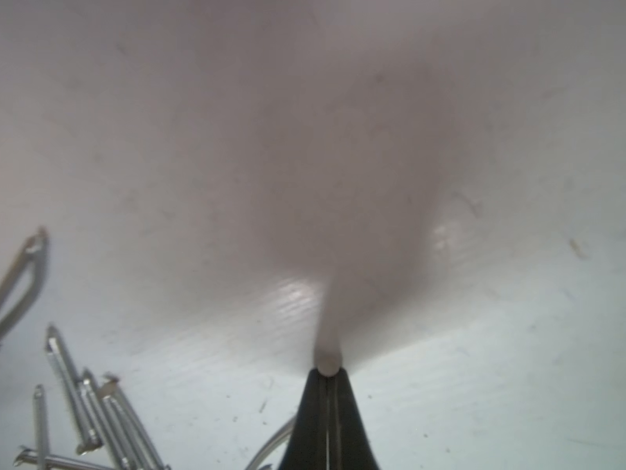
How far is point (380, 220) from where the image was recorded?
7.0 cm

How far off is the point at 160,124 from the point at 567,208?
0.10 metres

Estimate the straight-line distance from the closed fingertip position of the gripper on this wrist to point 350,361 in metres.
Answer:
0.01

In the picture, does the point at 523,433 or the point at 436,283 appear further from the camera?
the point at 523,433

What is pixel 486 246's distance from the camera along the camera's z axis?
0.07 metres

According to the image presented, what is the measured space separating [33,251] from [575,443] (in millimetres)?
211

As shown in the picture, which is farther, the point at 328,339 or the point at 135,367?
the point at 135,367

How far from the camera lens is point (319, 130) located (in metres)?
0.06

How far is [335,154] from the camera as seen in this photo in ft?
0.21

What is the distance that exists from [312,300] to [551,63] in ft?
0.26

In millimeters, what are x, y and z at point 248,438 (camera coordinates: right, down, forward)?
(-30, 90, 128)

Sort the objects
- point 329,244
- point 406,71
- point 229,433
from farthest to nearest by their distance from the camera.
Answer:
point 229,433, point 329,244, point 406,71

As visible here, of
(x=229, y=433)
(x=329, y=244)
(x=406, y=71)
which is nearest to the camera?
(x=406, y=71)

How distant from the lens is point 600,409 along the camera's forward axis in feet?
0.30

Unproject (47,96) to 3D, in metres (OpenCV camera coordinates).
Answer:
(-0.065, -0.032, 0.068)

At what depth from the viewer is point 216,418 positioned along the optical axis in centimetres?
12.4

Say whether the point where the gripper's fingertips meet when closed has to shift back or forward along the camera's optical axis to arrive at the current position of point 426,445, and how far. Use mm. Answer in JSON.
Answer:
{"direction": "forward", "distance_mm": 19}

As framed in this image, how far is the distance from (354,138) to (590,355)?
0.332 ft

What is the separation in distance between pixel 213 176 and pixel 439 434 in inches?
5.05

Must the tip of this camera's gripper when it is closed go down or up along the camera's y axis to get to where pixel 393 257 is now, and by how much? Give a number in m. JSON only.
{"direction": "up", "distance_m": 0.044}

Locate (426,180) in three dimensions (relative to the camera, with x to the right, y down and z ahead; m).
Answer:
(0.028, -0.013, 0.064)

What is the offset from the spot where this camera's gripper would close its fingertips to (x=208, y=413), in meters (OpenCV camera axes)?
(-0.053, 0.025, 0.027)

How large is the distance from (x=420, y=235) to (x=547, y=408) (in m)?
0.09

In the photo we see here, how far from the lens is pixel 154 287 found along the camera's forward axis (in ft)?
0.30

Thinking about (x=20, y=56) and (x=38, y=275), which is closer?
(x=20, y=56)

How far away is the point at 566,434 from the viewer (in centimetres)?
10.0

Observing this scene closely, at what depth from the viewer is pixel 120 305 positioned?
0.321 ft
